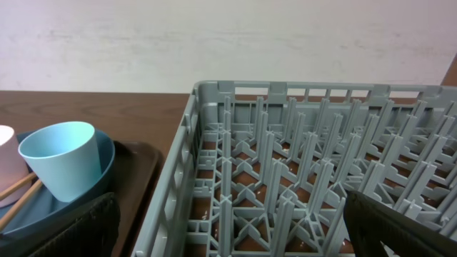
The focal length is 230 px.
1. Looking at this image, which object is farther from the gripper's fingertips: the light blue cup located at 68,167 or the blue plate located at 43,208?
blue plate
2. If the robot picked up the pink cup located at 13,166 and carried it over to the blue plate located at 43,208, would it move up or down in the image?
down
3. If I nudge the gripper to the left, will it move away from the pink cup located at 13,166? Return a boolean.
False
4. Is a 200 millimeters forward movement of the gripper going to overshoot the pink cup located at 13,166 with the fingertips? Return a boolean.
True
